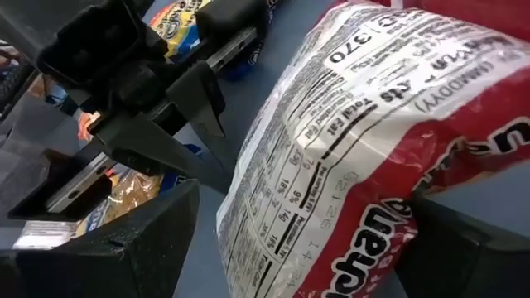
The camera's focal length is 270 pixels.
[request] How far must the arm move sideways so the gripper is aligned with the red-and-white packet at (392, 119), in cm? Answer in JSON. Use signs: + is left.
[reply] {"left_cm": -1.9}
